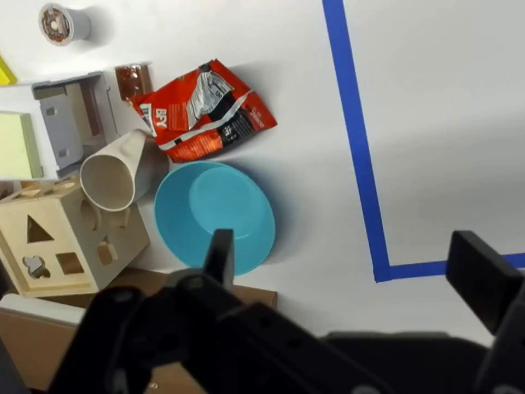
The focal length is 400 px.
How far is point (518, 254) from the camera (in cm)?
54.0
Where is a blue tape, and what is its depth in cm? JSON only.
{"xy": [359, 148], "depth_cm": 53.1}
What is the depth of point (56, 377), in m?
0.082
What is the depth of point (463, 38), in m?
0.452
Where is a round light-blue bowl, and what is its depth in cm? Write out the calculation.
Pixel: (214, 210)
Endpoints: (153, 205), (276, 227)
Span in pixels = √((276 − 153)² + (227 − 205)²) = 125 px
Physical span ≈ 17.7 cm
Depth = focal length × physical span ÷ span in pixels = 400 × 17.7 ÷ 125 = 56.6 cm
